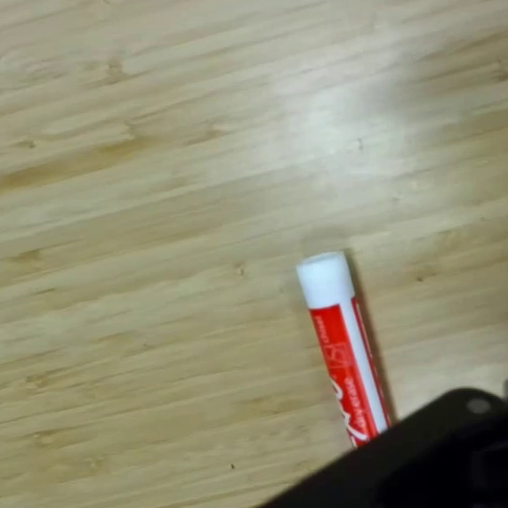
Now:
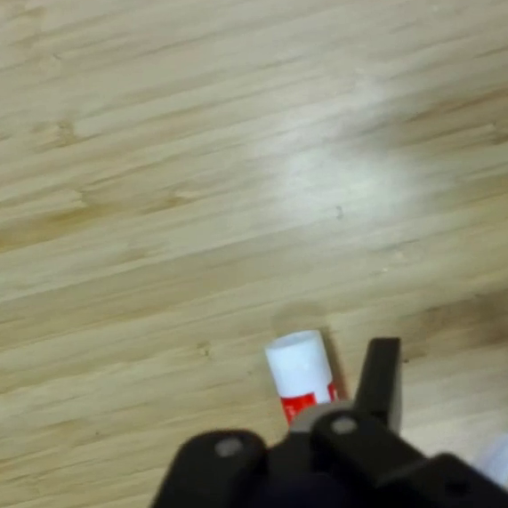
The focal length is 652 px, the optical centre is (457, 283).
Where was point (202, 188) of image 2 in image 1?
[237, 121]
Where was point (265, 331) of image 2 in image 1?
[294, 252]
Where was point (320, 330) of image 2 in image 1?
[344, 251]
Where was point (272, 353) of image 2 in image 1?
[302, 272]
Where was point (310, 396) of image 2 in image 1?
[335, 309]
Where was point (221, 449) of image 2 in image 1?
on the gripper
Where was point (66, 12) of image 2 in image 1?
out of view
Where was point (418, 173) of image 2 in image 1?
[430, 108]
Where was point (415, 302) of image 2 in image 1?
[427, 226]
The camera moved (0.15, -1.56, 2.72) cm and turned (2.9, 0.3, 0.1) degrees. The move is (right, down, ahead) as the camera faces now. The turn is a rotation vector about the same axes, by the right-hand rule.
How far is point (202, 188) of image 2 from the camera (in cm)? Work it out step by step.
Match in image 1: (237, 121)
Lens distortion: small
Corrected for the turn = (237, 121) rotated by (-2.9, -0.3, -0.1) degrees = (235, 156)
Parallax in x = 235 - 202 = 33 px
Pixels from centre = 235 - 457 = -222 px
Depth = (focal length * move right - pixels from centre * move ahead) / parallax = (652 * 0.15 - (-222) * 2.72) / 33 = (97.8 - (-603.84)) / 33 = 701.64 / 33 = 21.3 cm
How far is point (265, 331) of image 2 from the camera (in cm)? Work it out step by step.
Match in image 1: (294, 252)
Lens distortion: small
Corrected for the turn = (294, 252) rotated by (-2.9, -0.3, -0.1) degrees = (291, 285)
Parallax in y = 285 - 331 = -46 px
Pixels from centre = 285 - 283 = 2 px
Depth = (focal length * move down - pixels from centre * move ahead) / parallax = (652 * (-1.56) - 2 * 2.72) / (-46) = (-1017.12 - 5.44) / (-46) = -1022.56 / (-46) = 22.2 cm
